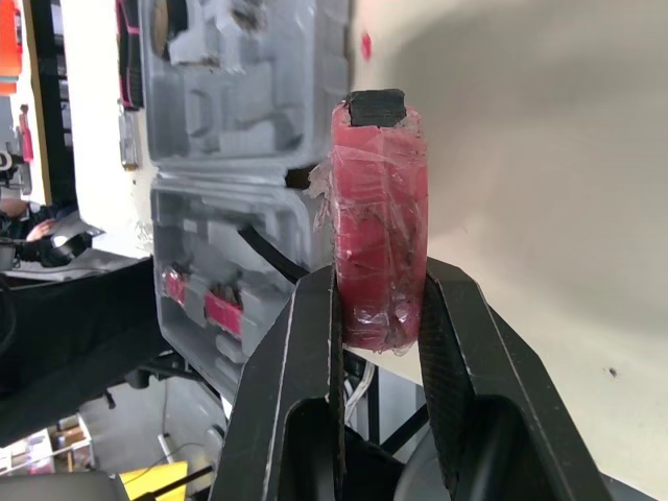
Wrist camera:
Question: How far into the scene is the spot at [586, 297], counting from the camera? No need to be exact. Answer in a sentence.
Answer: From the lens, the spot at [586, 297] is about 10 centimeters away.

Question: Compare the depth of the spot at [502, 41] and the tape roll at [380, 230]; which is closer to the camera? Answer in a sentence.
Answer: Of the spot at [502, 41] and the tape roll at [380, 230], the camera is closer to the tape roll at [380, 230].

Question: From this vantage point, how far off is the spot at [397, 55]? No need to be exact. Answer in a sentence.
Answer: In this image, the depth of the spot at [397, 55] is roughly 14 centimeters.

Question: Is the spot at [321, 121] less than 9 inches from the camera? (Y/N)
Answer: Y

